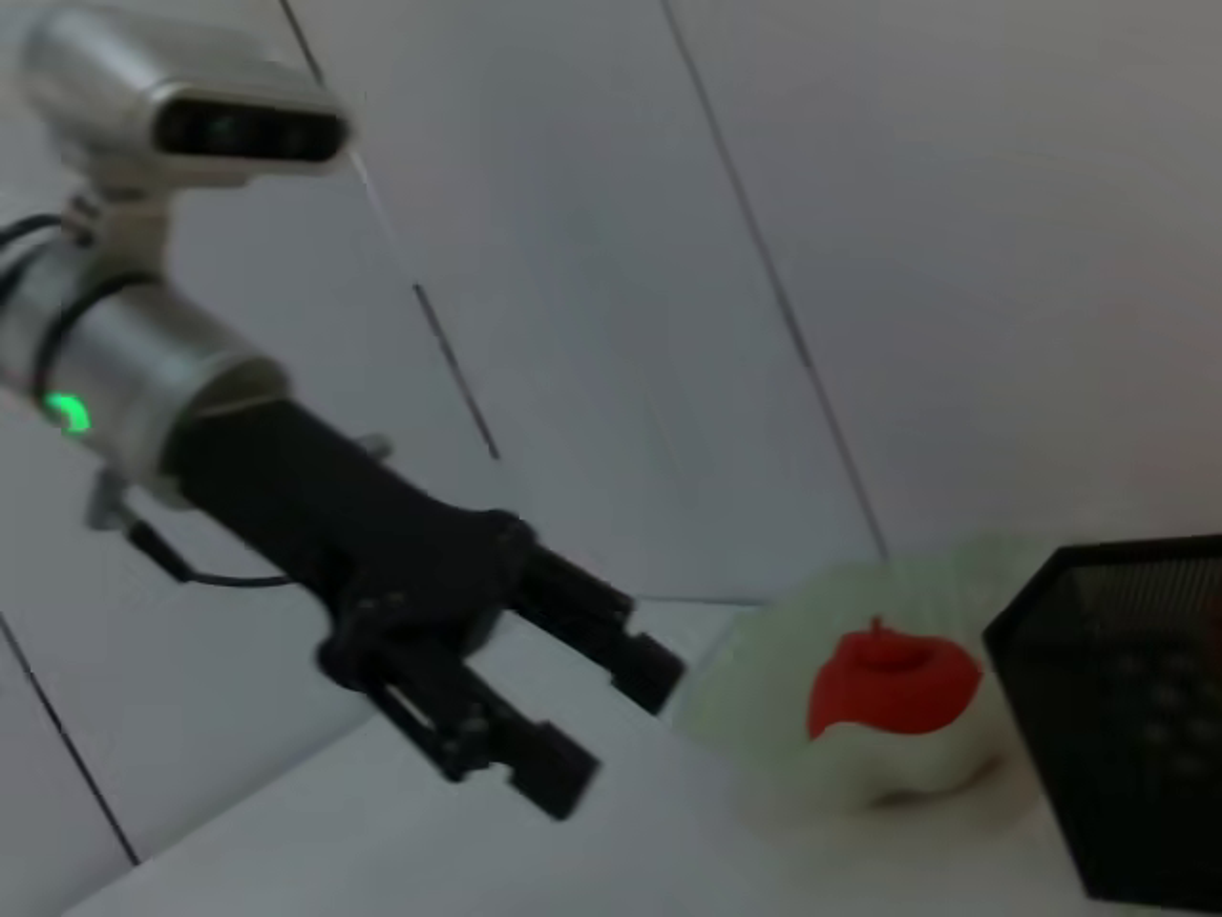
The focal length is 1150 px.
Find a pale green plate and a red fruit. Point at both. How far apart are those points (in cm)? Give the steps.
Pale green plate: pixel (764, 688), depth ~ 59.2 cm
Red fruit: pixel (888, 679), depth ~ 50.1 cm
Difference in the image plane ~ 4.8 cm
Depth difference = 59.2 - 50.1 = 9.1 cm
Straight-line distance = sqrt(difference in the image plane**2 + depth difference**2) = sqrt(4.8**2 + 9.1**2) = 10.3 cm
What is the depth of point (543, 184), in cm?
78.0
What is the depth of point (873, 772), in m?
0.490
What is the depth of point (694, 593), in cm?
87.0
